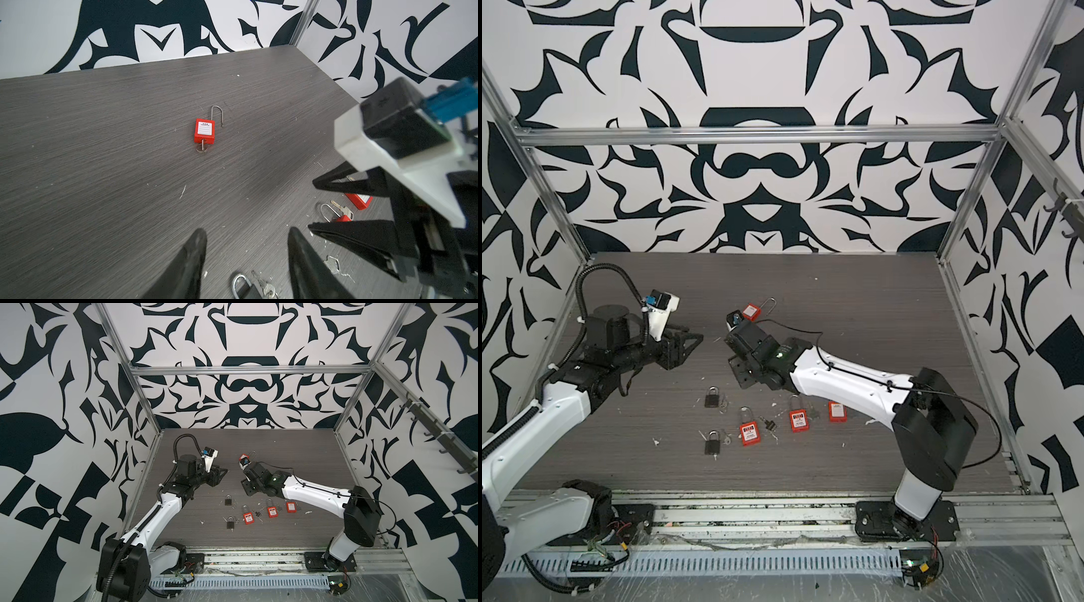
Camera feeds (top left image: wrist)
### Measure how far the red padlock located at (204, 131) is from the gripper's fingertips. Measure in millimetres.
266 mm

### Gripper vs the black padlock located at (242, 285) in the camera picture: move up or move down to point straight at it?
Down

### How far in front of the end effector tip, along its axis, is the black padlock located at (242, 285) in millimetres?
66 mm

